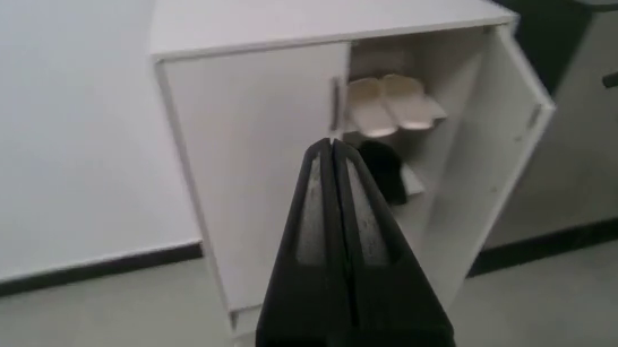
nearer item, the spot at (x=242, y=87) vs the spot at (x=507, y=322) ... the spot at (x=242, y=87)
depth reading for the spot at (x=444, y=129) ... 30.2 in
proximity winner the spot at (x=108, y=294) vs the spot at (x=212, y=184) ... the spot at (x=212, y=184)
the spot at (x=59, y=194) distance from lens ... 34.1 in
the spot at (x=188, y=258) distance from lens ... 43.7 in
